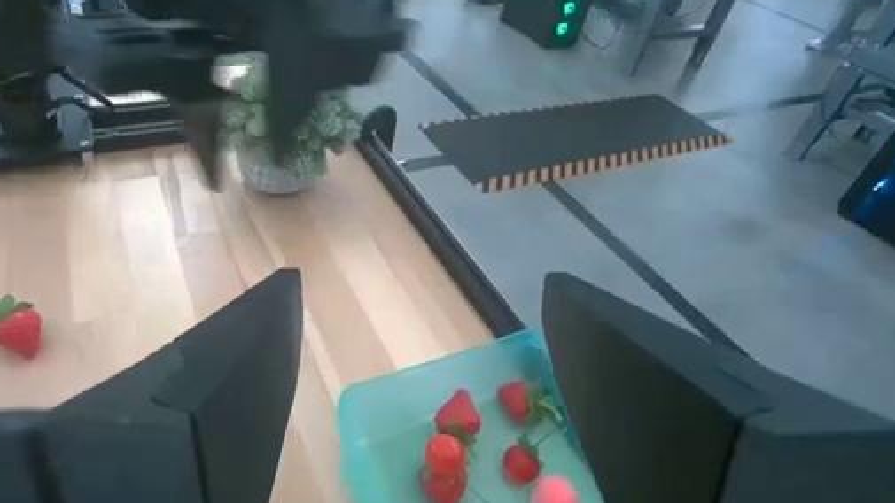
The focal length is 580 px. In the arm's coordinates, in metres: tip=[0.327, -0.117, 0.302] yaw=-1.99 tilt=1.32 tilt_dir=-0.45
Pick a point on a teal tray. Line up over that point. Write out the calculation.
Teal tray: pixel (387, 408)
Going straight down, the gripper lands: below the picture
Error right in the picture ≈ 0.035 m
Error up in the picture ≈ 0.177 m
Picture right, in the arm's axes = (cos(yaw), sin(yaw)) = (cos(-1.99), sin(-1.99)) = (-0.407, -0.913)
Picture up, in the arm's axes = (-sin(yaw), cos(yaw)) = (0.913, -0.407)
Move = error right × picture right + error up × picture up = 0.035 × (-0.407, -0.913) + 0.177 × (0.913, -0.407) = (0.147, -0.104) m
New position = tip + move = (0.327, -0.117) + (0.147, -0.104) = (0.474, -0.221) m
Length of the move = √(0.147² + (-0.104)²) = 0.180 m
Already lined up (within 0.02 m)? 0.180 ≥ 0.02, so no
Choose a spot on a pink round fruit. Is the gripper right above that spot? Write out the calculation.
Pink round fruit: pixel (555, 496)
Going straight down, the gripper lands: below the picture
Error right in the picture ≈ 0.148 m
Error up in the picture ≈ 0.125 m
Picture right, in the arm's axes = (cos(yaw), sin(yaw)) = (cos(-1.99), sin(-1.99)) = (-0.407, -0.913)
Picture up, in the arm's axes = (-sin(yaw), cos(yaw)) = (0.913, -0.407)
Move = error right × picture right + error up × picture up = 0.148 × (-0.407, -0.913) + 0.125 × (0.913, -0.407) = (0.054, -0.186) m
New position = tip + move = (0.327, -0.117) + (0.054, -0.186) = (0.381, -0.303) m
Length of the move = √(0.054² + (-0.186)²) = 0.194 m
Lined up (within 0.02 m)? 0.194 ≥ 0.02, so no
